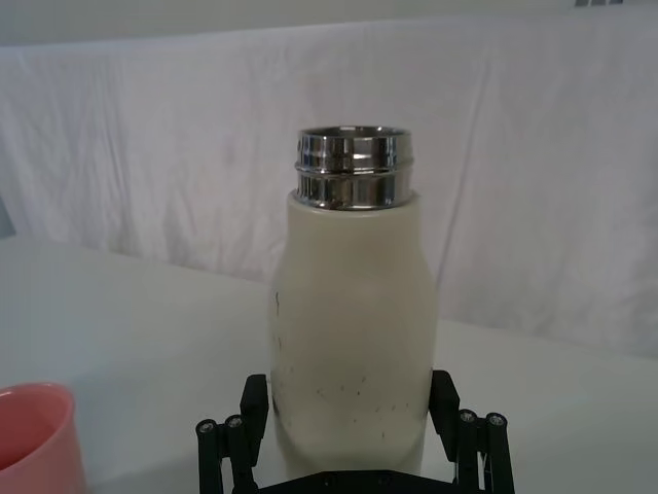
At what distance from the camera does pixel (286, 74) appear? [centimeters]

49.7 centimeters

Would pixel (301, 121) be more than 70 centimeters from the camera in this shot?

no

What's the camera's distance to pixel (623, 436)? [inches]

11.8 inches

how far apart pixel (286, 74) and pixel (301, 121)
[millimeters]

59 millimeters

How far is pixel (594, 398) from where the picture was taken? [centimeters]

33.6 centimeters

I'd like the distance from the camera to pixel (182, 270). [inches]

23.3 inches

